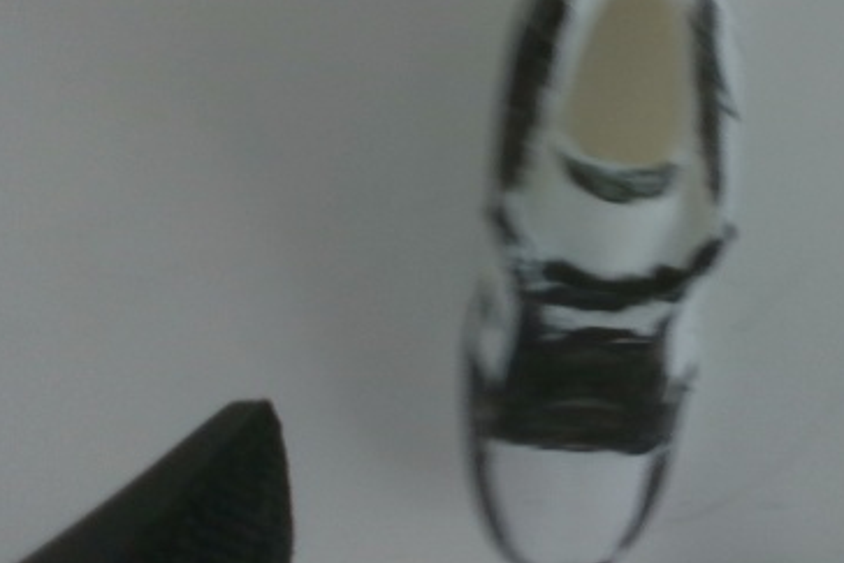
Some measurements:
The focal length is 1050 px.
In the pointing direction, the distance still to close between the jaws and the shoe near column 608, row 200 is 0.100 m.
